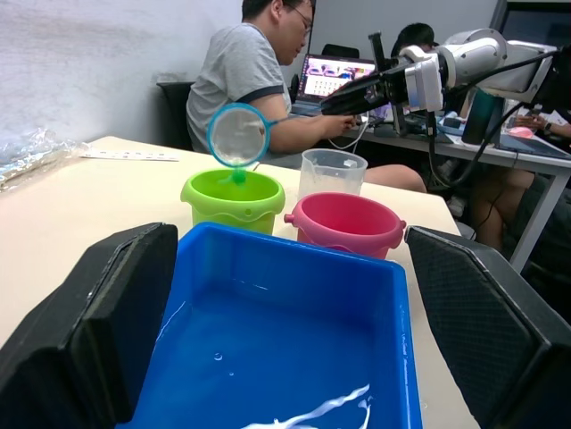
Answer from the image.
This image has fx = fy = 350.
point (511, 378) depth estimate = 0.058 meters
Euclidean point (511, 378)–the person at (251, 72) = 1.040 meters
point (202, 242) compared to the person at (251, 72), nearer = point (202, 242)
